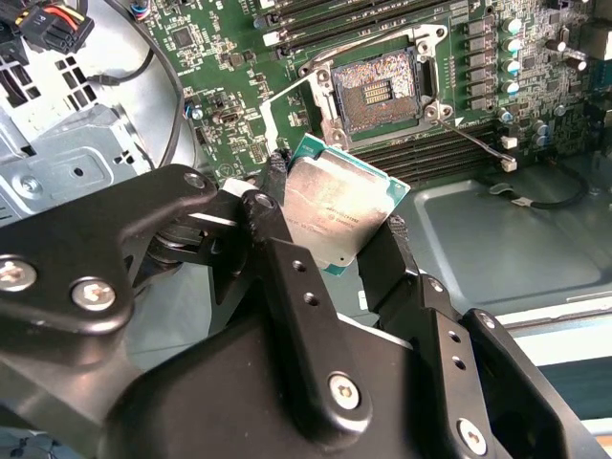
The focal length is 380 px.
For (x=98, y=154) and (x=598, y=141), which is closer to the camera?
(x=98, y=154)

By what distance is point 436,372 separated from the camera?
0.269 feet

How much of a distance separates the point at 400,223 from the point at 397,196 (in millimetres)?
12

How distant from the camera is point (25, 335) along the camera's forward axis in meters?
0.055

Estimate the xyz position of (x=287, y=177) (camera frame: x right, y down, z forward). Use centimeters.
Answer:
(-0.6, -1.8, 13.8)

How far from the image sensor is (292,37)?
0.253 m

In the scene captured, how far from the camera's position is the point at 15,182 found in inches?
9.17

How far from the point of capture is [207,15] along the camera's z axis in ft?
0.819

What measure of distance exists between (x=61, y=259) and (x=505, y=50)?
0.952ft

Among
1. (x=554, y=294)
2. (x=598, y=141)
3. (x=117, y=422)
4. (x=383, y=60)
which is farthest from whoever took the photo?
(x=598, y=141)

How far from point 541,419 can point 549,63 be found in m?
0.264

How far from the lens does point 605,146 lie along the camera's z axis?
0.267 m

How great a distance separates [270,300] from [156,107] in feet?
0.864

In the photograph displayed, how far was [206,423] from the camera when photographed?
0.183ft

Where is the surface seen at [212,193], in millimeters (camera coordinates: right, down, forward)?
(-27, -10, 109)

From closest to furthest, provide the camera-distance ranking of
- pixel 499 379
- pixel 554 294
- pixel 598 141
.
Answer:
pixel 499 379 → pixel 554 294 → pixel 598 141

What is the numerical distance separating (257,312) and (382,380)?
30 millimetres

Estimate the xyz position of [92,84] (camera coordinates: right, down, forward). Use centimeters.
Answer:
(-16.0, -10.7, 28.1)

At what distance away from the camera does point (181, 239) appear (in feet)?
0.364

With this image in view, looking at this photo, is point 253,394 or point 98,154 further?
point 98,154

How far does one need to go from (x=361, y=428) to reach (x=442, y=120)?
0.884 ft

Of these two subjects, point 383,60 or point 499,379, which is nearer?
point 499,379

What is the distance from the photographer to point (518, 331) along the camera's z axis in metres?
0.198
